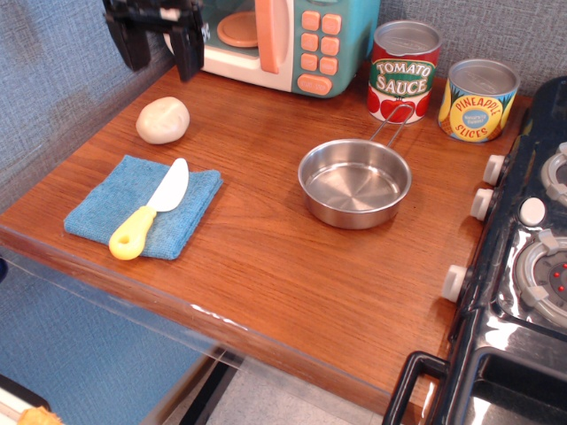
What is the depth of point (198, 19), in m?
0.42
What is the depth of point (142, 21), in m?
0.45
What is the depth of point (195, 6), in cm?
41.4
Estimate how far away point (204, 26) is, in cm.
42.9
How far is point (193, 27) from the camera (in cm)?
43.0
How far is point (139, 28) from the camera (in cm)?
45.4
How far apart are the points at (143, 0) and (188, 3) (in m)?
0.04
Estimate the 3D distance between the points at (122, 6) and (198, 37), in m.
0.08
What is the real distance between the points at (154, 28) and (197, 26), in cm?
4.3
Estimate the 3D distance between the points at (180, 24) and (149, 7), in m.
0.03
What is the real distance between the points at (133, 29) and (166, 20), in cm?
3.5
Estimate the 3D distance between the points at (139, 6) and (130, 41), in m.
0.05
